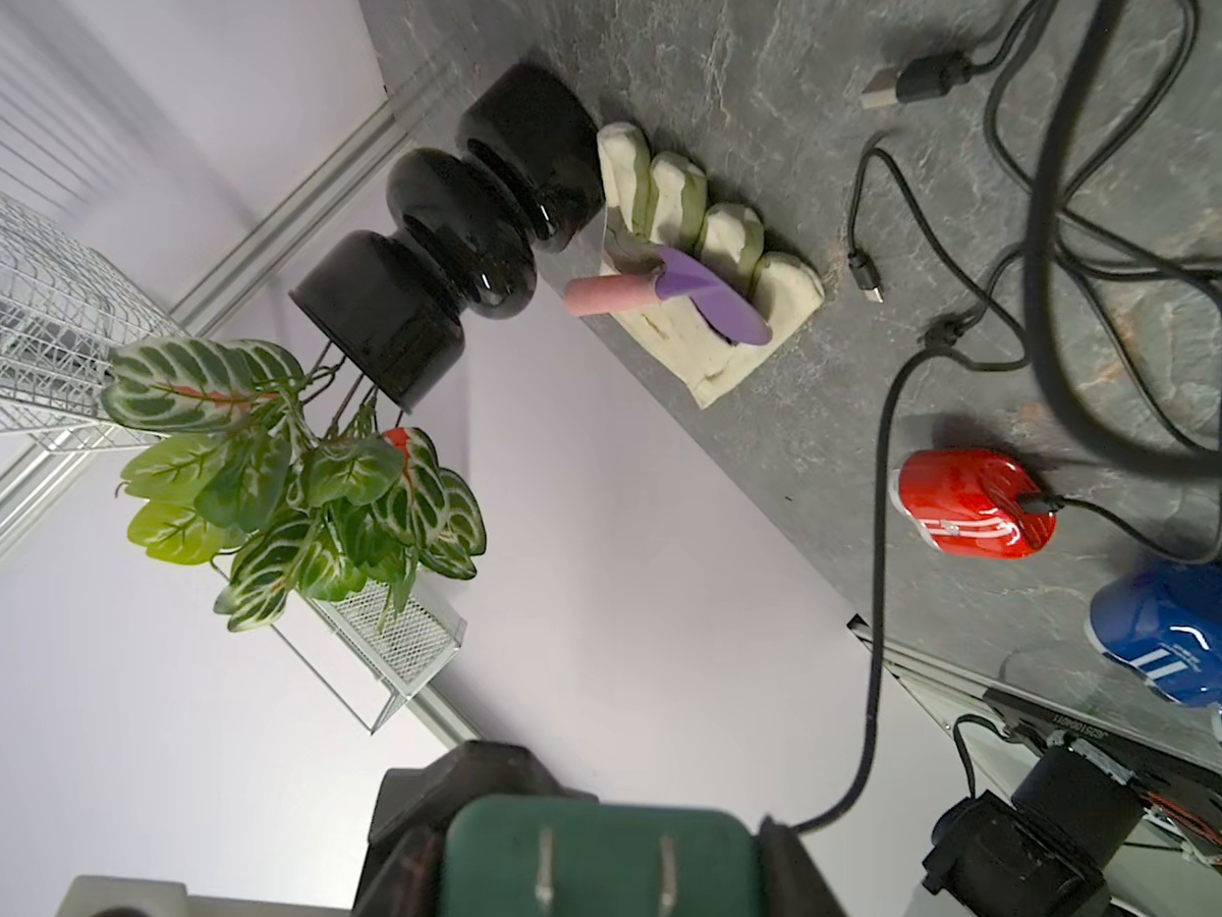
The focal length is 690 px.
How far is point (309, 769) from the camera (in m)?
0.730
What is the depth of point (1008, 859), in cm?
45.2
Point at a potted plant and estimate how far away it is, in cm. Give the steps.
Position in the image: (334, 510)
Endpoints: (280, 346), (308, 598)
Span in the image = √((308 − 280)² + (598 − 346)²) = 254 px
True span ≈ 13.0 cm
Depth = focal length × true span / span in the image = 690 × 13.0 / 254 = 35.3 cm
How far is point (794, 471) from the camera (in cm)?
54.5
